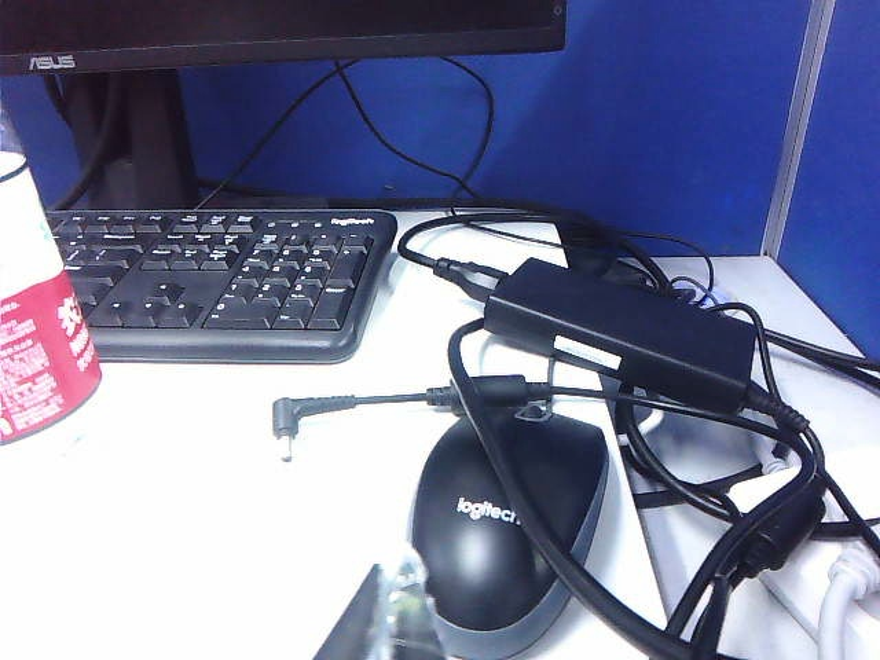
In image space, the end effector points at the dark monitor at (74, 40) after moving up.
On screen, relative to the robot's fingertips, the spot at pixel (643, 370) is higher.
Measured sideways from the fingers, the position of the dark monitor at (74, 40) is 222 millimeters to the left.
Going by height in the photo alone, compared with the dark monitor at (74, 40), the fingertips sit lower.
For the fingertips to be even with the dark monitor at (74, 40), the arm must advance 344 millimeters.
